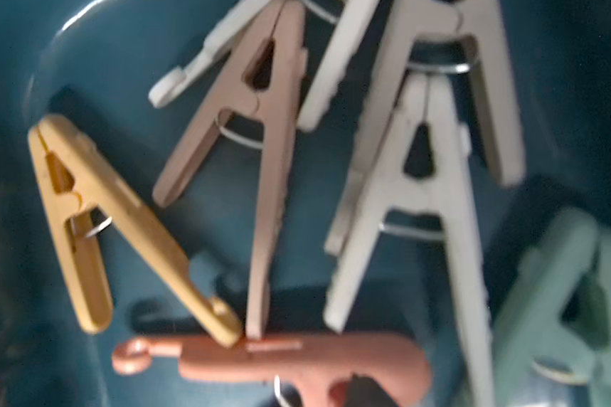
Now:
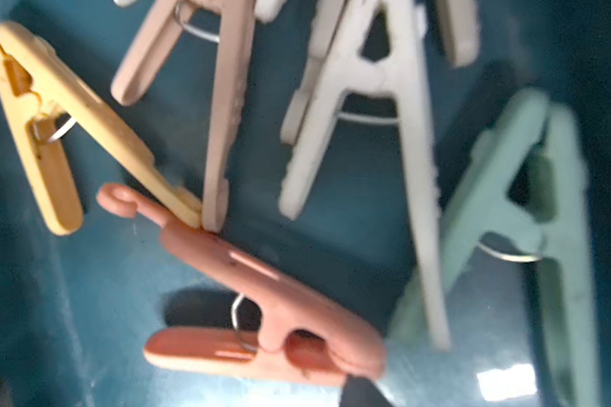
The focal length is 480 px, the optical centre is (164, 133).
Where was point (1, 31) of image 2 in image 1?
[44, 126]
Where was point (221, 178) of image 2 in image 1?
[264, 288]
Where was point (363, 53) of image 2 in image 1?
[407, 169]
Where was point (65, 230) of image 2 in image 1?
[95, 326]
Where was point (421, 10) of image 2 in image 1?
[464, 128]
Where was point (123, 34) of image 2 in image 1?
[162, 135]
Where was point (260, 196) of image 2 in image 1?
[303, 303]
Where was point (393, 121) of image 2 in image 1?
[439, 237]
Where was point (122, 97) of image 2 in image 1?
[163, 200]
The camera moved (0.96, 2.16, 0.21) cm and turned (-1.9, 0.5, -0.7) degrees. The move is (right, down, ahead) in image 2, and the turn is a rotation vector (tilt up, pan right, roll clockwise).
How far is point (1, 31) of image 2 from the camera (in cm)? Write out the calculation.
Match in image 1: (44, 126)
Lens distortion: small, but non-square pixels can throw off triangulation
Depth by eye ≈ 13.4 cm
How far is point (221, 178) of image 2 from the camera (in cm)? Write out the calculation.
Match in image 1: (264, 288)
Lens distortion: small, but non-square pixels can throw off triangulation
Depth by eye ≈ 12.3 cm
